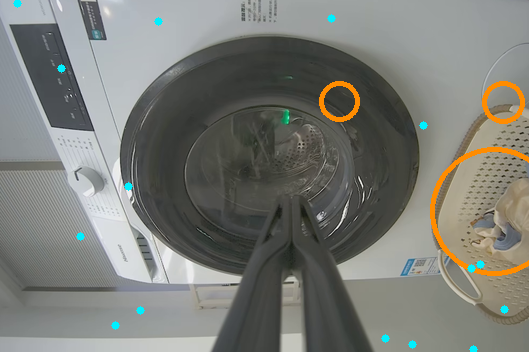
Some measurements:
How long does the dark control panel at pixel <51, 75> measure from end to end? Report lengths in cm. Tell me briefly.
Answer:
Approximately 14.8 cm.
